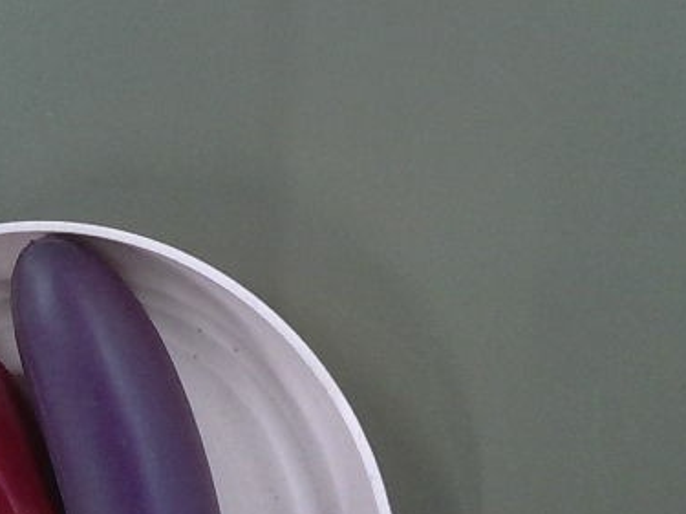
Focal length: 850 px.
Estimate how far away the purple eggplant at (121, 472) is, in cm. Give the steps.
Real span ≈ 3.8 cm
Endpoints: (60, 486), (205, 455)
Apparent span = √((205 − 60)² + (486 − 455)²) = 148 px
Distance from the camera = focal length × real span ÷ apparent span = 850 × 3.8 ÷ 148 = 21.8 cm
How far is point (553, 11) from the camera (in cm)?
25.1
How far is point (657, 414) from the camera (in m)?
0.24
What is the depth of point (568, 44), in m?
0.25
